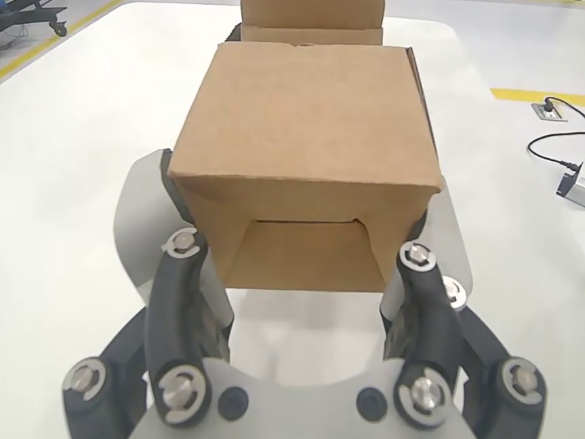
Q: check: width of the carton < 6.4 inches? Reply YES or NO.
A: YES
Q: Can you tell how far the carton is from the camera? Answer in inches. A rough figure will do.
A: 4
